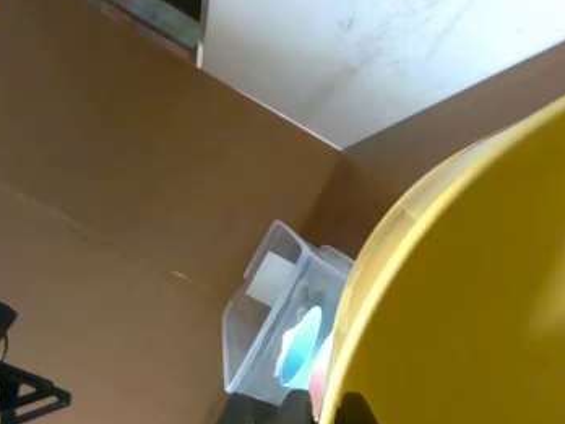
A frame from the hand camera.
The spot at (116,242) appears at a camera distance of 109 cm.
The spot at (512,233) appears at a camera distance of 12 cm.
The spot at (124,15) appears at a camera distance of 109 cm.
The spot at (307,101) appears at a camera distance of 103 cm.
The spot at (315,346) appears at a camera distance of 47 cm.
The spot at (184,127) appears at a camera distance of 113 cm.
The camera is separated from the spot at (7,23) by 106 cm.
